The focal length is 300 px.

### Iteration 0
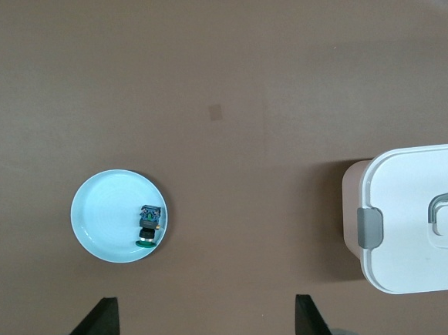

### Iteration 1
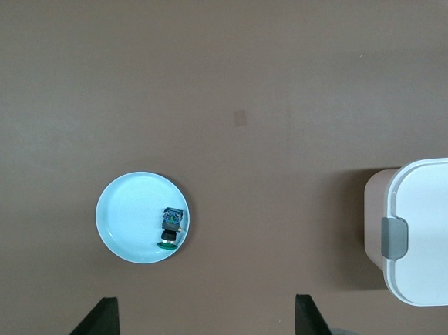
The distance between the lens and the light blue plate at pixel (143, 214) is 60.4 cm.
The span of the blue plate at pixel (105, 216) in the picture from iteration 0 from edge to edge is 18.6 cm.
